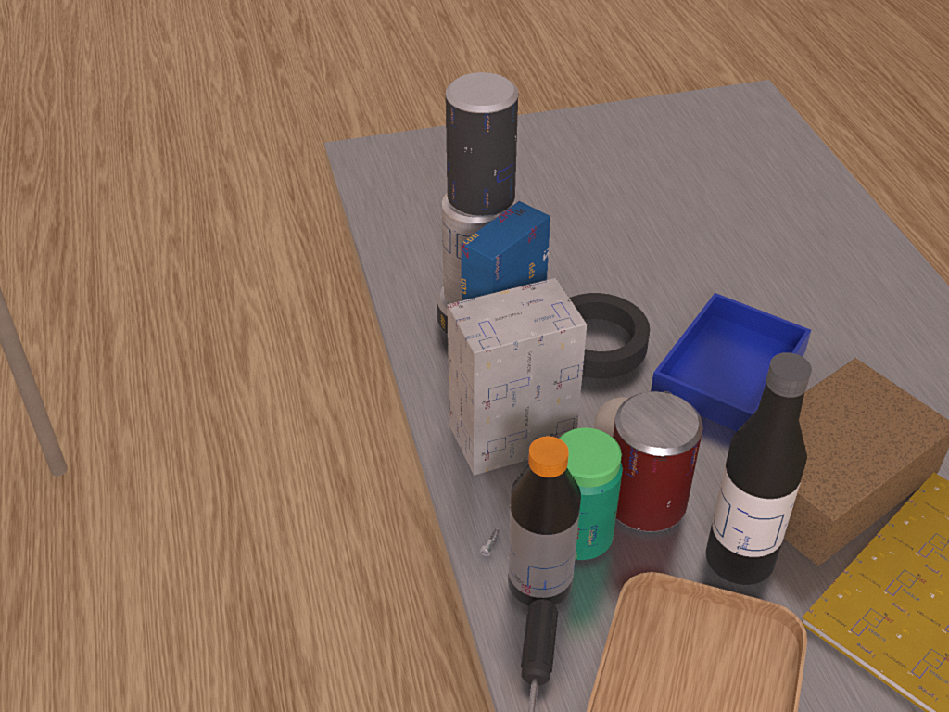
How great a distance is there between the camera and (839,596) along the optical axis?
3.147 feet

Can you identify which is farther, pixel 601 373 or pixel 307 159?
pixel 307 159

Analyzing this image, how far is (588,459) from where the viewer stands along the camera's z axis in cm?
93.1

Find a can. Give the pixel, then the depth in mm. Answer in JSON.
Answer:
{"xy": [656, 459], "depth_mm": 949}

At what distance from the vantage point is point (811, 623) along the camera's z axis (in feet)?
3.08

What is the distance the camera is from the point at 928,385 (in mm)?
1154

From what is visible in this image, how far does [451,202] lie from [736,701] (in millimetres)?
517

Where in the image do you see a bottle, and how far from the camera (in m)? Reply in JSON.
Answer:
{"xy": [761, 478], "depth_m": 0.886}

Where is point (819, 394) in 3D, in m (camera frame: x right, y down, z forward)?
(0.318, 0.035, 1.054)

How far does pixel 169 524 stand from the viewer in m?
1.88

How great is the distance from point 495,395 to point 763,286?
16.35 inches

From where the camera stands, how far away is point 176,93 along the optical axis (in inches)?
112.79

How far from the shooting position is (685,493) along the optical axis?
3.270 ft

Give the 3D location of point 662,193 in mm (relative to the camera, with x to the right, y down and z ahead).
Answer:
(228, -198, 1393)

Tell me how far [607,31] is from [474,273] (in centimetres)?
223.9

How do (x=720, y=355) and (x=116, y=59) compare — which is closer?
(x=720, y=355)

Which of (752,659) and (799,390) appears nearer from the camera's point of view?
(799,390)

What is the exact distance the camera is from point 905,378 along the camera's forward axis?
3.809 ft

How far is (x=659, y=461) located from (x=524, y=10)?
2.47 metres
